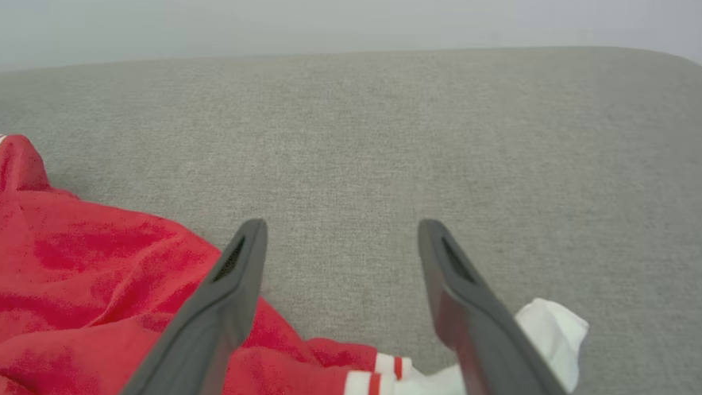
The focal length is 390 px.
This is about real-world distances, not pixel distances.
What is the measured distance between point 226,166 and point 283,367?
0.577 feet

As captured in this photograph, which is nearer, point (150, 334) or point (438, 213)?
point (150, 334)

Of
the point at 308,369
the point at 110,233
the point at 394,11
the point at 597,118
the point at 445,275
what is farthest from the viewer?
the point at 394,11

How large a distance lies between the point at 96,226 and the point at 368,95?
8.97 inches

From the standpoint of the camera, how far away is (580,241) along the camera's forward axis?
0.227 m

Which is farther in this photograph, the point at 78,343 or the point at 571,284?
the point at 571,284

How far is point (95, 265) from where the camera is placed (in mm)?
204

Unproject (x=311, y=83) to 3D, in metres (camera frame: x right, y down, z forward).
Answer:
(-0.036, -0.106, 0.359)

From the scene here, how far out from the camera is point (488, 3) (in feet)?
1.725

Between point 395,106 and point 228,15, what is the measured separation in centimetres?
35.0

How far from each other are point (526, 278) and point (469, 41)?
0.448m

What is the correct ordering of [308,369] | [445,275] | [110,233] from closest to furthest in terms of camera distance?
[445,275] < [308,369] < [110,233]

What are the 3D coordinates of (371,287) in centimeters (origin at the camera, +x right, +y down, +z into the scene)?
(1.1, 4.8, 20.8)

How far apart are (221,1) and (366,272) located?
1.568 feet

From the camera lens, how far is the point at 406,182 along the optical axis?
0.851ft

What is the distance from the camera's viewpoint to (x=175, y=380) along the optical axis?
6.3cm

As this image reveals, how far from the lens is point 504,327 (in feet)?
0.241

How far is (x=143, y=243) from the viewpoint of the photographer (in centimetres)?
20.4

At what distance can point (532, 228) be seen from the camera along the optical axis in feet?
0.766

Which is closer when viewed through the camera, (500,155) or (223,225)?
(223,225)

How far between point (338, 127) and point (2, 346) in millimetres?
236

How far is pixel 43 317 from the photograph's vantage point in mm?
181

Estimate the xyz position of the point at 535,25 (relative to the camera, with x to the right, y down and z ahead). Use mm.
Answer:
(255, -239, 544)
